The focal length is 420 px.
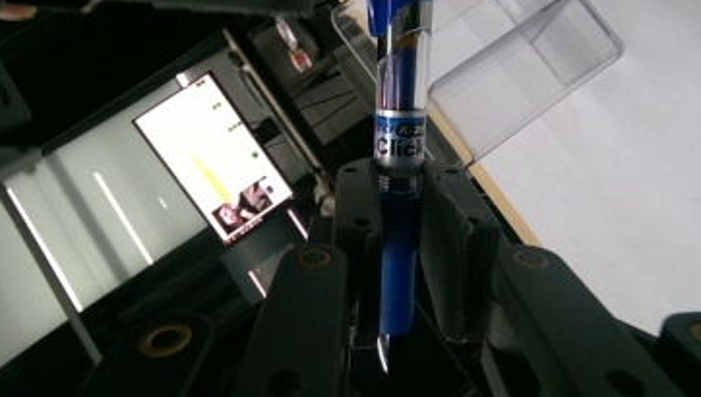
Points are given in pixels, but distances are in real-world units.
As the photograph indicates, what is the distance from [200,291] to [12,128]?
290.4 centimetres

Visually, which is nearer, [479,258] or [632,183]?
[479,258]

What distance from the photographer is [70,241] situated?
2.954 meters

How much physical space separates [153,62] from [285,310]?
340.2cm

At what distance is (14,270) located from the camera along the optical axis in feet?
9.539

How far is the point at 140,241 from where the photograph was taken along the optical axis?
2950 millimetres

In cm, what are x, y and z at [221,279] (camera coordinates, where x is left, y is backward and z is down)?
(85.7, -285.6, 54.3)

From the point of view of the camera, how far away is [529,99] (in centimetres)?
21.2

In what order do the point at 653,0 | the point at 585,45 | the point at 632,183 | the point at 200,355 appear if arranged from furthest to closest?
1. the point at 632,183
2. the point at 585,45
3. the point at 653,0
4. the point at 200,355

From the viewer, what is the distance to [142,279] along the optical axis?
286.2cm

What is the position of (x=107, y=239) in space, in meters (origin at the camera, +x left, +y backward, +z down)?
(1.665, -2.954, 0.278)

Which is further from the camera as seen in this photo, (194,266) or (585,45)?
(194,266)

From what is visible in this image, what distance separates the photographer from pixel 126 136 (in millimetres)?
3008

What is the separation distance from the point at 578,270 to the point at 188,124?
1.648 m

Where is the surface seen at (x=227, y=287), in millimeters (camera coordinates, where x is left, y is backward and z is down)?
(818, -2853, 594)

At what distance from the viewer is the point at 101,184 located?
2.986m

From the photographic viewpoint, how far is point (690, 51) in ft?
0.606

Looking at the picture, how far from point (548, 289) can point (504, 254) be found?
11 millimetres

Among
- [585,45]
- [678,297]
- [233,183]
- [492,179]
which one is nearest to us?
[585,45]

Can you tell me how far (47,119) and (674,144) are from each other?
3.529 metres

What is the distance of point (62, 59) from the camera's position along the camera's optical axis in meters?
2.949

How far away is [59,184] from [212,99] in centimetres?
190.8

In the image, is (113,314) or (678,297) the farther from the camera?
(113,314)
